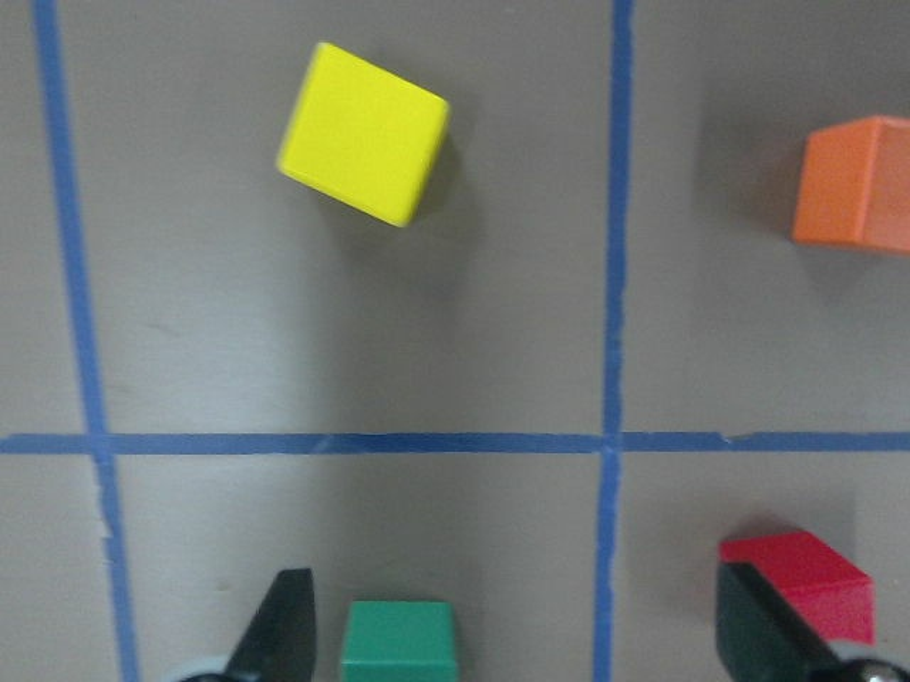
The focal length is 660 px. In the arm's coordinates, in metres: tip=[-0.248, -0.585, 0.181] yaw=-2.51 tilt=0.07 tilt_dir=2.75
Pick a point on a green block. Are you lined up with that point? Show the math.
Green block: pixel (395, 640)
Spot straight below the gripper: (469, 394)
Offset right in the picture ≈ -0.039 m
Offset up in the picture ≈ -0.116 m
Picture right, in the arm's axes = (cos(yaw), sin(yaw)) = (cos(-2.51), sin(-2.51)) = (-0.807, -0.590)
Picture up, in the arm's axes = (-sin(yaw), cos(yaw)) = (0.590, -0.807)
Move = offset right × picture right + offset up × picture up = -0.039 × (-0.807, -0.590) + (-0.116) × (0.590, -0.807) = (-0.037, 0.117) m
New position = tip + move = (-0.248, -0.585) + (-0.037, 0.117) = (-0.285, -0.468) m
Length of the move = √((-0.037)² + 0.117²) = 0.123 m
Lined up (within 0.02 m)? 0.123 ≥ 0.02, so no
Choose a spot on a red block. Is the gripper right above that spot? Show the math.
Red block: pixel (822, 586)
Spot straight below the gripper: (469, 394)
Offset right in the picture ≈ 0.170 m
Offset up in the picture ≈ -0.090 m
Picture right, in the arm's axes = (cos(yaw), sin(yaw)) = (cos(-2.51), sin(-2.51)) = (-0.807, -0.590)
Picture up, in the arm's axes = (-sin(yaw), cos(yaw)) = (0.590, -0.807)
Move = offset right × picture right + offset up × picture up = 0.170 × (-0.807, -0.590) + (-0.090) × (0.590, -0.807) = (-0.190, -0.028) m
New position = tip + move = (-0.248, -0.585) + (-0.190, -0.028) = (-0.438, -0.613) m
Length of the move = √((-0.190)² + (-0.028)²) = 0.192 m
Lined up (within 0.02 m)? 0.192 ≥ 0.02, so no
